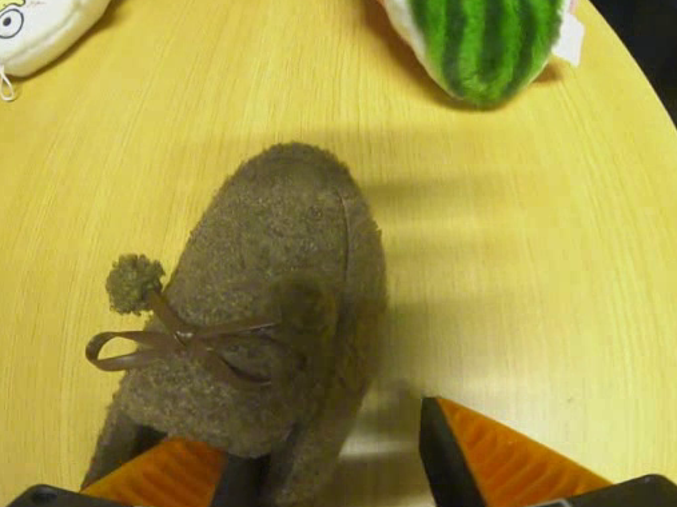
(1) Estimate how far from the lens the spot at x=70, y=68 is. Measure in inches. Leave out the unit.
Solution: 12.2
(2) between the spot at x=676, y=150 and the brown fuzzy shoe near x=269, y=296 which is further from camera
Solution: spot at x=676, y=150
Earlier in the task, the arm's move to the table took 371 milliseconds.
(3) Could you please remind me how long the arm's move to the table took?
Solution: The arm's move to the table took 371 milliseconds.
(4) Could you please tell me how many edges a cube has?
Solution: Twelve edges.
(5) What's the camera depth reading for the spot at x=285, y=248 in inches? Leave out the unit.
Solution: 5.7
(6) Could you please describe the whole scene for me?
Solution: A brown fuzzy slipper-like shoe with a bow and pom-poms sits on a light wooden table, with orange-padded gripper fingers at the bottom of the view. A green striped plush item is partly visible at the top, and a white soft item with a cartoon-like eye is in the top left corner.
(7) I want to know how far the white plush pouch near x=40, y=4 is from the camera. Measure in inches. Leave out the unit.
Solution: 9.9
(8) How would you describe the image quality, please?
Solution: Slightly soft and grainy.
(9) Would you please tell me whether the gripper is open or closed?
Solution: It is open.
